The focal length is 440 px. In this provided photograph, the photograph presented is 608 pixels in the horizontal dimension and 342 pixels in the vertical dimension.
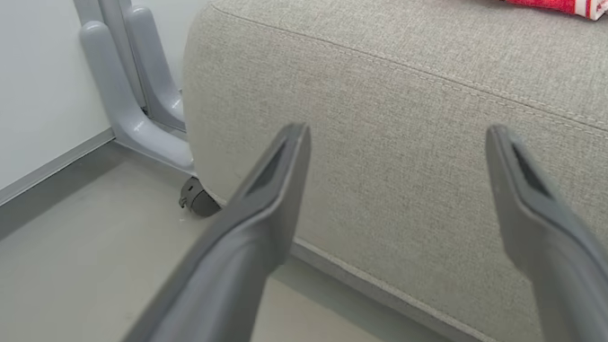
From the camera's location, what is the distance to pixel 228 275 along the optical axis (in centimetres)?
7.2

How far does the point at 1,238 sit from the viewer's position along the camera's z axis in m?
0.641

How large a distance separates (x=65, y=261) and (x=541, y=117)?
577 millimetres

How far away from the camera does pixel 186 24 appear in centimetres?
71.9

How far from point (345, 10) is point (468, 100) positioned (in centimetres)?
13.4

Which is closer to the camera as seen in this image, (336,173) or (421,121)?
(421,121)

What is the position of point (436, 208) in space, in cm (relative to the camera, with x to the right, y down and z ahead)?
(9.7, 2.8, 31.7)

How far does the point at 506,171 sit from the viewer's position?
8.7 centimetres

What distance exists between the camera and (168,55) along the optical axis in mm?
714

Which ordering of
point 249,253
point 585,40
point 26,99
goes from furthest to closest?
point 26,99
point 585,40
point 249,253

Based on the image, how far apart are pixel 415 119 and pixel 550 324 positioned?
24.2 cm

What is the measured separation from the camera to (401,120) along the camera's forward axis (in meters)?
0.309

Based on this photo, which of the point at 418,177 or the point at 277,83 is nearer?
the point at 418,177

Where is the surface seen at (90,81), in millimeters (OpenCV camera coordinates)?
(-284, -123, 635)

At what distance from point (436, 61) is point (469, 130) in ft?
0.187

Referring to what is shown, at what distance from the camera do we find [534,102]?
265mm

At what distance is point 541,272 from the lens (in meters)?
0.075
